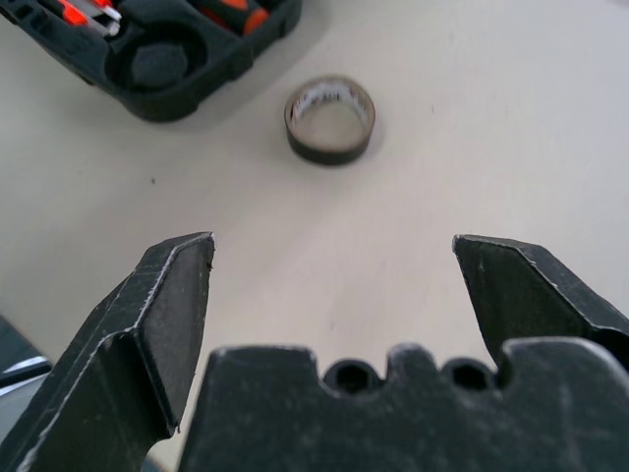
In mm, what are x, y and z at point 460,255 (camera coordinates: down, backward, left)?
(5, -100, -39)

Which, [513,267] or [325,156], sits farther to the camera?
[325,156]

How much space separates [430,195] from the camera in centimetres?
21.7

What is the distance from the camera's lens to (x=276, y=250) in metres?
0.203

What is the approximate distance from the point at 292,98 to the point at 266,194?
5.7cm

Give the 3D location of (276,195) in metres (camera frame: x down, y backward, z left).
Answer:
(-0.023, -0.215, 0.019)

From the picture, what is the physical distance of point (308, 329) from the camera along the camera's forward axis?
189 millimetres

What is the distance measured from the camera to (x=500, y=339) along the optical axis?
0.276ft

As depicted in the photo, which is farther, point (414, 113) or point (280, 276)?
point (414, 113)

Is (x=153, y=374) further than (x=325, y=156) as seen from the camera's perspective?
No

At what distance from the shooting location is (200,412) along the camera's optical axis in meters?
0.045

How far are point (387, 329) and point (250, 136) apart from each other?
133mm

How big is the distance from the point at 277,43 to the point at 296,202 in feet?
0.380

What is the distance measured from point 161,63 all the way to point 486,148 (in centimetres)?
19.6

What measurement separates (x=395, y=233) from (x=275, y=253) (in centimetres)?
6.5

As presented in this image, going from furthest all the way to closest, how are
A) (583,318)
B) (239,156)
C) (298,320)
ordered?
(239,156) → (298,320) → (583,318)

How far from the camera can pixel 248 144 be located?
0.227m

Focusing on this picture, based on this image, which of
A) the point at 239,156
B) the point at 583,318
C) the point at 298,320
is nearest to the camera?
the point at 583,318

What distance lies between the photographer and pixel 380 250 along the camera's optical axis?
0.205 metres

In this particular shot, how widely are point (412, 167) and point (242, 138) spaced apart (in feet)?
0.329

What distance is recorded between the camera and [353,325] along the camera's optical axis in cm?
19.0

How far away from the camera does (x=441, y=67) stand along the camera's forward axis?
0.251 m

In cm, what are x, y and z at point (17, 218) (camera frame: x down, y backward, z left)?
(-0.9, -20.8, 15.9)
